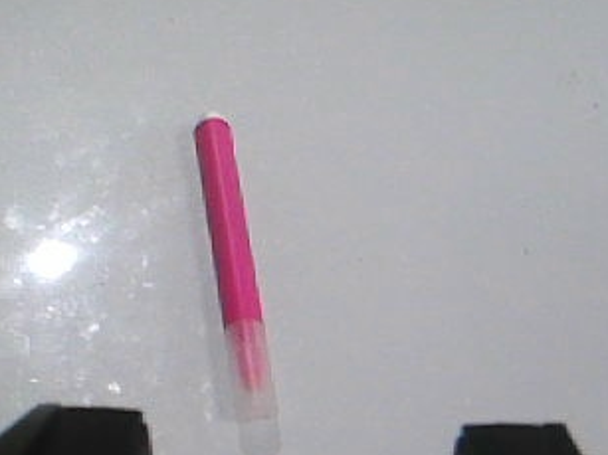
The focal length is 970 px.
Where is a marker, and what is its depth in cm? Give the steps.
Position in the image: (216, 145)
Opposite edges: (211, 115), (258, 420)
Apparent size = √((258 − 211)² + (420 − 115)²) = 309 px
Actual size ≈ 12.8 cm
Distance = focal length × actual size ÷ apparent size = 970 × 12.8 ÷ 309 = 40.2 cm
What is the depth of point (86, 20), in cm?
43.5
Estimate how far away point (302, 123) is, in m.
0.425
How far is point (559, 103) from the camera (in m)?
0.450
